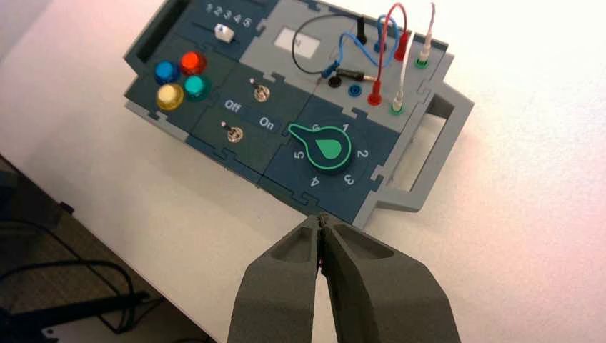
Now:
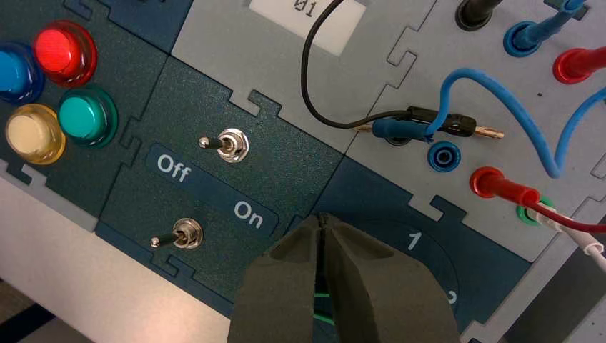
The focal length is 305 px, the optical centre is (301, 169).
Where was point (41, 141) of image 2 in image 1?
[173, 96]
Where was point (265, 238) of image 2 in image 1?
[273, 134]
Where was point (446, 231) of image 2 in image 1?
[360, 123]
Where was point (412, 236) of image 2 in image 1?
[344, 126]
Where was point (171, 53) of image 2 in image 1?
[238, 61]
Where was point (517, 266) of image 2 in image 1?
[394, 136]
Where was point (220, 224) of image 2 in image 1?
[252, 129]
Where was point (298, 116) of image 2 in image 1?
[292, 79]
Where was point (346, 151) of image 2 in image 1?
[313, 93]
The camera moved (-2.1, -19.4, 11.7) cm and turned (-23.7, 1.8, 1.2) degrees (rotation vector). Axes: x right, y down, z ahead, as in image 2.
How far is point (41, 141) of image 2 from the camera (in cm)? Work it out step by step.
Match in image 1: (173, 96)
Lens distortion: small
With the camera's turn undone = (173, 96) rotated by (23.7, -1.8, -1.2) degrees = (128, -61)
Disparity in y = -61 - 141 = -202 px
Pixels from centre = -61 - 169 = -230 px
Depth = (focal length × move down - pixels from centre × move ahead) / disparity = (305 × (-19.4) - (-230) × 11.7) / (-202) = (-5917 - (-2691)) / (-202) = -3226 / (-202) = 16.0 cm
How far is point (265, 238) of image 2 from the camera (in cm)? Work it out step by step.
Match in image 1: (273, 134)
Lens distortion: small
With the camera's turn undone = (273, 134) rotated by (23.7, -1.8, -1.2) degrees = (256, -8)
Disparity in y = -8 - 238 = -246 px
Pixels from centre = -8 - 169 = -177 px
Depth = (focal length × move down - pixels from centre × move ahead) / disparity = (305 × (-19.4) - (-177) × 11.7) / (-246) = (-5917 - (-2070.9)) / (-246) = -3846.1 / (-246) = 15.6 cm
